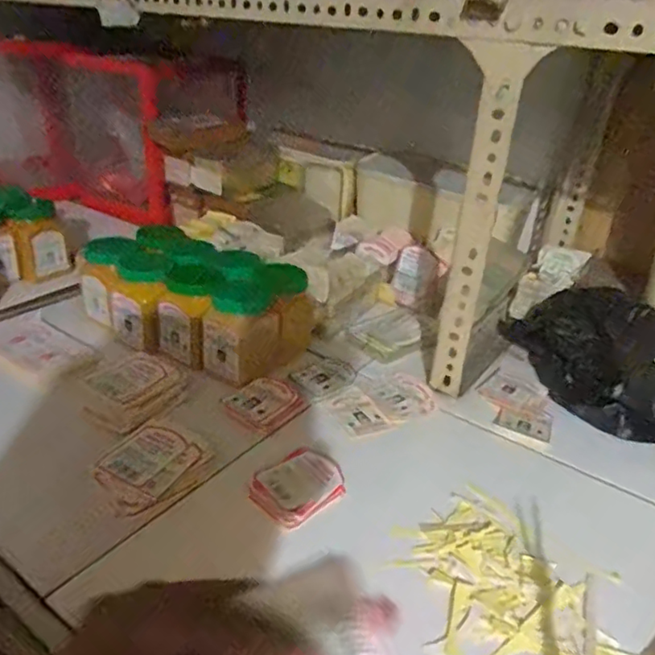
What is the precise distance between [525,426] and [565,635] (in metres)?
0.249

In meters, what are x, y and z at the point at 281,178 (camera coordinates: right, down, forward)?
(-0.082, -0.265, 1.012)

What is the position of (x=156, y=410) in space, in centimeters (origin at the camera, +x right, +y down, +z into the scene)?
(-17.4, 8.5, 57.8)

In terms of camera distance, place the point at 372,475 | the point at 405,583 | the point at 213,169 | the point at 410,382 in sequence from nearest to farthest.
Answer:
the point at 405,583
the point at 410,382
the point at 372,475
the point at 213,169

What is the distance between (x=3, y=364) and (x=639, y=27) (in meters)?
0.676

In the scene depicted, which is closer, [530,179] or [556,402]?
[556,402]

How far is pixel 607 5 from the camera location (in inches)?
17.05

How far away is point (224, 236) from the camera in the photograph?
848 millimetres

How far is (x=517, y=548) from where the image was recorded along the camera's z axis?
464 millimetres

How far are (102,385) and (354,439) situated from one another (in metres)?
0.267

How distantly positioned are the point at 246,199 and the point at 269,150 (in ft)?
0.318

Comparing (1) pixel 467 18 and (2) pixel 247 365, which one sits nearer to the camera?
(1) pixel 467 18

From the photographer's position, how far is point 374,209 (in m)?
0.935

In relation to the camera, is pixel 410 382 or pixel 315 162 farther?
pixel 315 162

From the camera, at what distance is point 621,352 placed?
63.8 centimetres

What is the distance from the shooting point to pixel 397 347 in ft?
2.426

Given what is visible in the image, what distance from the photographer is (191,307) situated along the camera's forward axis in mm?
634

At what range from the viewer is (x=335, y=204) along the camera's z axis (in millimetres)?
1040

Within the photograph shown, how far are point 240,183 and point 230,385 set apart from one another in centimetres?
46.5

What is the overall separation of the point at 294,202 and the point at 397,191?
0.666 ft

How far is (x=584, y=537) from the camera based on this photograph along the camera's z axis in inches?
28.73

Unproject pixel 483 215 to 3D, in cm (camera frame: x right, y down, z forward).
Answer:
(15.0, -10.8, 54.8)

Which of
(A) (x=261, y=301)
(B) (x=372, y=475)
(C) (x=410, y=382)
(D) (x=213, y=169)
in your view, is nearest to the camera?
(A) (x=261, y=301)
